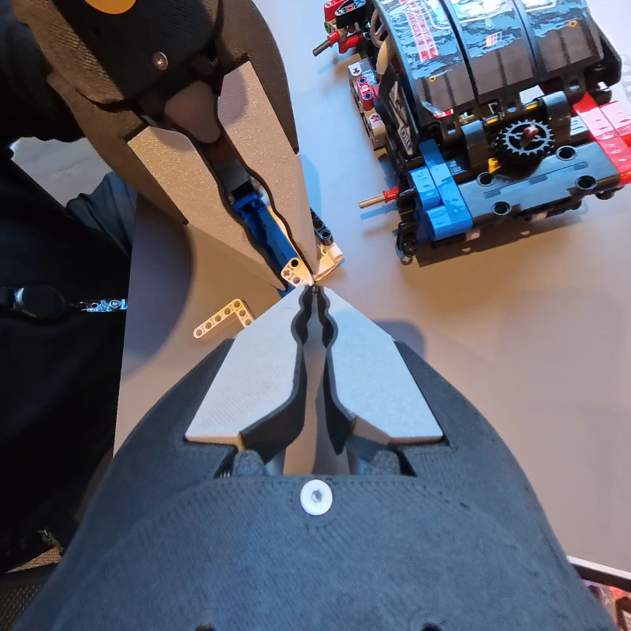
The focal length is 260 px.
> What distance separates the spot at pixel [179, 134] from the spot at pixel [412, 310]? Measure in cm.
14.8 centimetres
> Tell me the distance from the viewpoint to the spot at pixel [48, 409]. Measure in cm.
22.9 centimetres
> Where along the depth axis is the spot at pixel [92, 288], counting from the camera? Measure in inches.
10.5 inches
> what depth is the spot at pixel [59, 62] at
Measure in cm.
10.4 centimetres
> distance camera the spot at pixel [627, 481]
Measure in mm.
115 millimetres
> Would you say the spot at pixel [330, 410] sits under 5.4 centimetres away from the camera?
No
